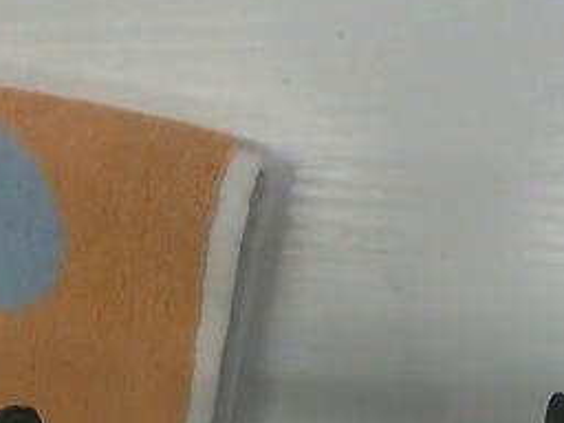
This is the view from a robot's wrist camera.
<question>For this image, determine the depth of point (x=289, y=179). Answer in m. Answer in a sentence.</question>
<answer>The camera is separated from point (x=289, y=179) by 0.21 metres.</answer>
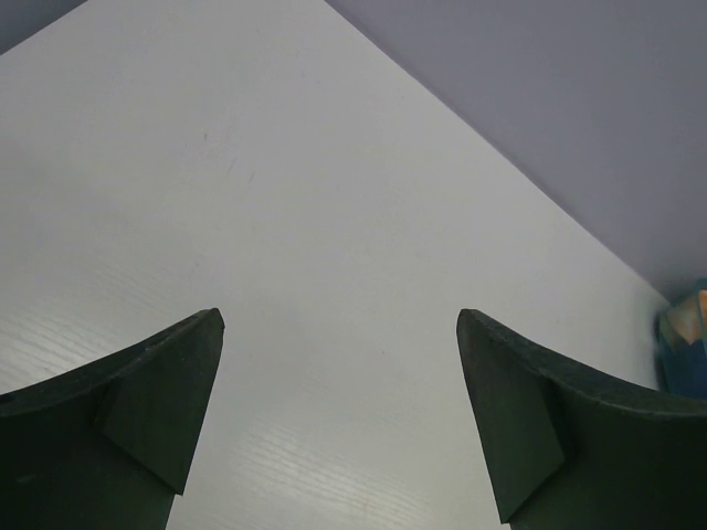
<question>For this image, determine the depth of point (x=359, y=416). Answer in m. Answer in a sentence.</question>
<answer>The camera is separated from point (x=359, y=416) by 0.38 metres.</answer>
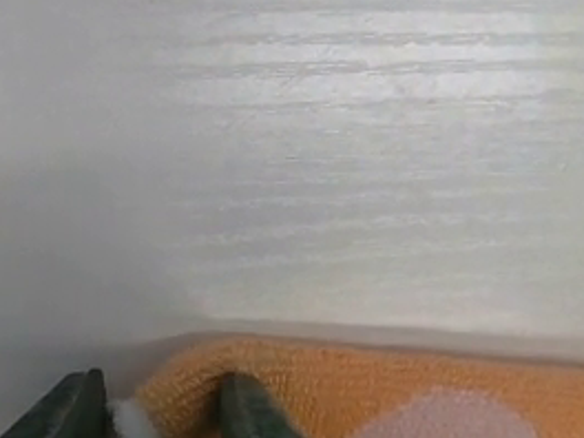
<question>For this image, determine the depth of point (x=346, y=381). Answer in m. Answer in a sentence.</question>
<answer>The camera is separated from point (x=346, y=381) by 0.16 metres.</answer>
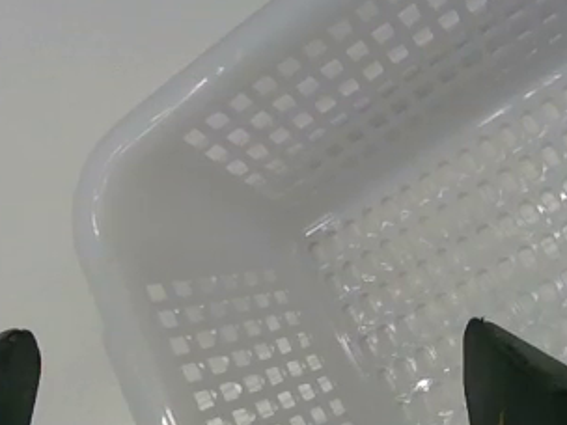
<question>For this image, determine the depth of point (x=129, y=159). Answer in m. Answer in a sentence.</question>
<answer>The camera is separated from point (x=129, y=159) by 0.26 metres.</answer>
